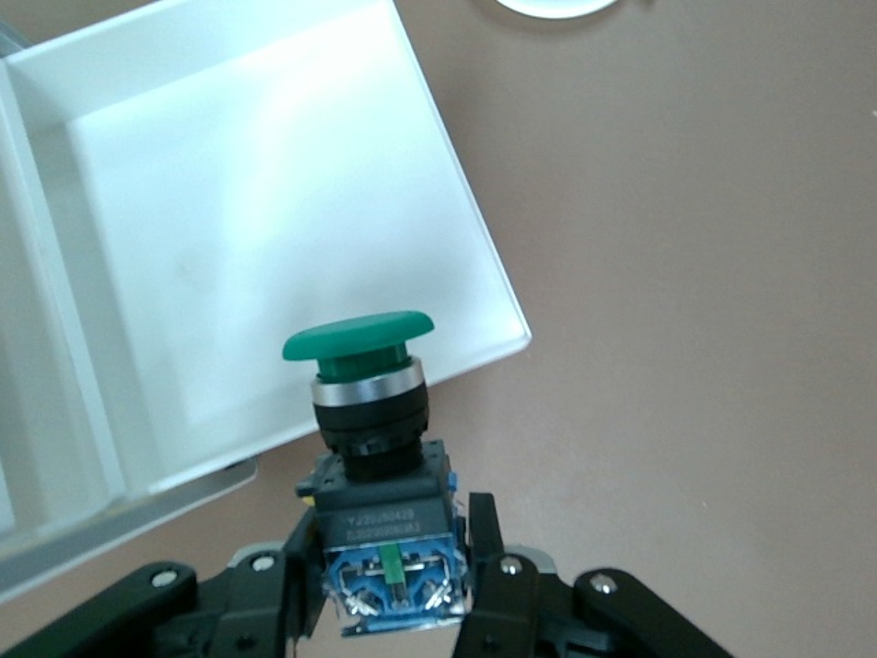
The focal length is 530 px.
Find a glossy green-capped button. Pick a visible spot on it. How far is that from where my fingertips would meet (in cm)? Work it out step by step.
Where the fingertips would meet: at (407, 524), depth ≈ 16.4 cm
Glossy green-capped button: at (358, 348), depth ≈ 12.3 cm
Ahead = object depth - fingertip depth = 12.3 - 16.4 = -4.1 cm
Right of the fingertips ≈ -0.9 cm
Down from the fingertips ≈ -5.6 cm
Total distance = √(ahead² + right² + down²) = √((-4.1)² + (-0.9)² + (-5.6)²) = 7.0 cm
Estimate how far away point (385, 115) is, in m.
0.345
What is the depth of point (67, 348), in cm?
26.9
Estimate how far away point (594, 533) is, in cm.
38.2
